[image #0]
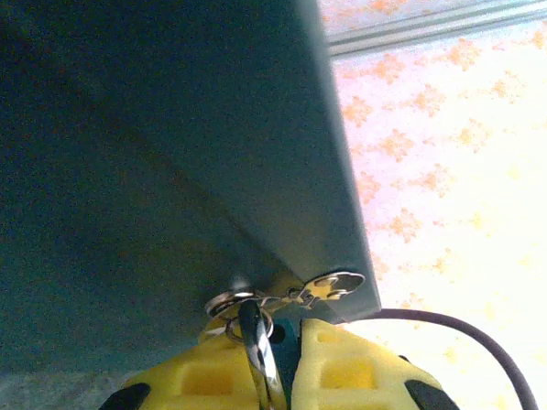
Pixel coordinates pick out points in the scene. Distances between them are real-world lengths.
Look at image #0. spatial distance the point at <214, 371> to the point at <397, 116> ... 64 cm
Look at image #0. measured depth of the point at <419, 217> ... 61 cm
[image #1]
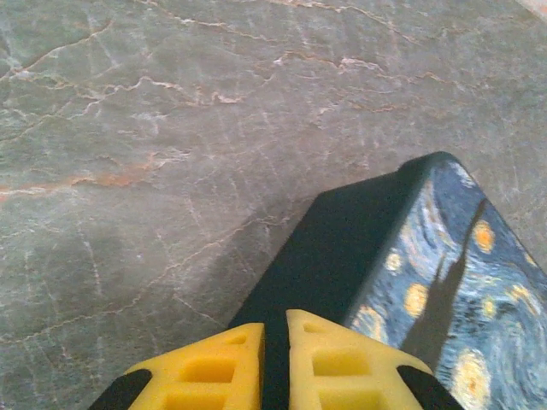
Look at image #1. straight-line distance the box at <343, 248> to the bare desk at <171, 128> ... 9 cm
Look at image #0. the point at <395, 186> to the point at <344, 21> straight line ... 30 cm
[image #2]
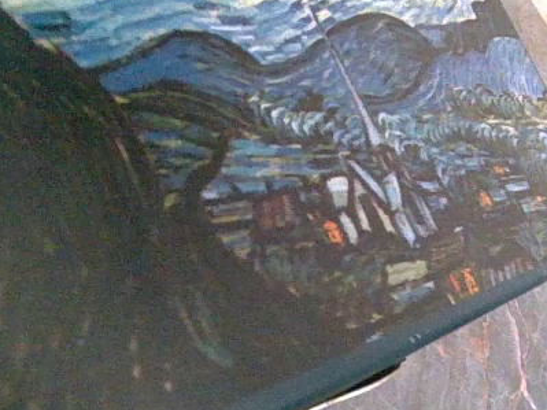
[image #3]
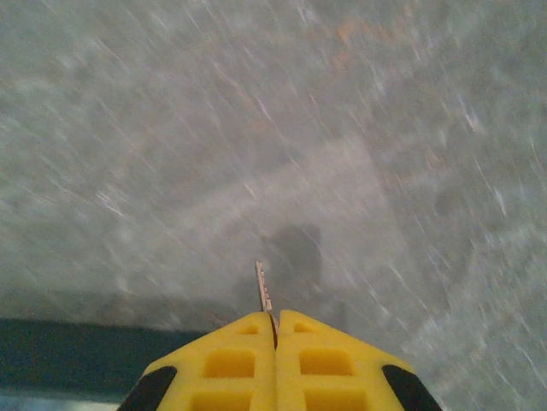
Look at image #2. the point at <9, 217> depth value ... 4 cm
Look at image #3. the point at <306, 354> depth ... 7 cm
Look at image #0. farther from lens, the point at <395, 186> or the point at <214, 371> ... The point at <395, 186>
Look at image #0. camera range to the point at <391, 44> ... 64 cm
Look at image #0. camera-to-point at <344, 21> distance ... 62 cm
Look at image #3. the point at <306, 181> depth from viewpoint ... 17 cm
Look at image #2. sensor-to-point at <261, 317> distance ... 5 cm
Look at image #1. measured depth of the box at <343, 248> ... 13 cm
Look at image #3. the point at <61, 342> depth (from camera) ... 16 cm
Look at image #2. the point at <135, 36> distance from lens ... 6 cm
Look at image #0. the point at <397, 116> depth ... 64 cm
